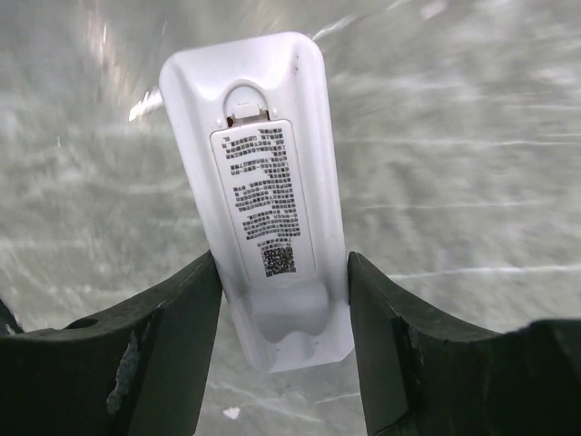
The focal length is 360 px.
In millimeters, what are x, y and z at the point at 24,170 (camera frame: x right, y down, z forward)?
(-128, -21, 166)

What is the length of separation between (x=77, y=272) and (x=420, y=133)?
0.626 feet

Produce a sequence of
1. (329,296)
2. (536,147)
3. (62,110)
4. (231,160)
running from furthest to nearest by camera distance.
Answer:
(536,147)
(62,110)
(329,296)
(231,160)

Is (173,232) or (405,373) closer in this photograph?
(405,373)

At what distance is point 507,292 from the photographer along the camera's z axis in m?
0.22

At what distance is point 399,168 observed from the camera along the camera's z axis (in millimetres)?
190

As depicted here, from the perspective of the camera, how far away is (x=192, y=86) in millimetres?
97

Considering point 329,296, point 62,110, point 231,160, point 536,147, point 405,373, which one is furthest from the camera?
point 536,147

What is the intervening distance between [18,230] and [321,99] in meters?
0.16

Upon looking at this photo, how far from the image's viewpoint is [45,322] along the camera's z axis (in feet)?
0.60

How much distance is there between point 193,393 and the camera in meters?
0.11

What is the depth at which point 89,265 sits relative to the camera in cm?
18.0

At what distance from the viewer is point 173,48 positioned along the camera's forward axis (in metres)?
0.16

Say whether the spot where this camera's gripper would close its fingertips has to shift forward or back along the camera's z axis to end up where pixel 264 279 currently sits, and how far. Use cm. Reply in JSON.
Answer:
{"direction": "back", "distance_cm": 2.7}

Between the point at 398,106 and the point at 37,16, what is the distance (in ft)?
0.56

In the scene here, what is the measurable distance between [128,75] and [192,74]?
0.09 metres

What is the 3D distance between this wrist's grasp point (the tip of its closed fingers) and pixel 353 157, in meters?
0.07

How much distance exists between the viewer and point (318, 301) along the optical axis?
0.424 ft

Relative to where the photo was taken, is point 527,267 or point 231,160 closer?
point 231,160

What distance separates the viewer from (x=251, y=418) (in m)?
0.21

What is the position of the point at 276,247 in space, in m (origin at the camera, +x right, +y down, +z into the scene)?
(-0.007, 0.010, 0.117)

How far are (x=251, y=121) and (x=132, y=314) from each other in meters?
0.06

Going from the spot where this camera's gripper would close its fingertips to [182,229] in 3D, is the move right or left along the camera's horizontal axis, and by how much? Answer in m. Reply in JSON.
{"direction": "left", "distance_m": 0.053}

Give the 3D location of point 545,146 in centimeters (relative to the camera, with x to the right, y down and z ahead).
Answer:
(13.9, -3.9, 19.8)

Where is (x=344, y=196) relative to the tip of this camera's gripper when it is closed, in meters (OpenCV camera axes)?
(0.030, -0.029, 0.040)

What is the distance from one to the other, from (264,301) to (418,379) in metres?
0.07

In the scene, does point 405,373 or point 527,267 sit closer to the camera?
point 405,373
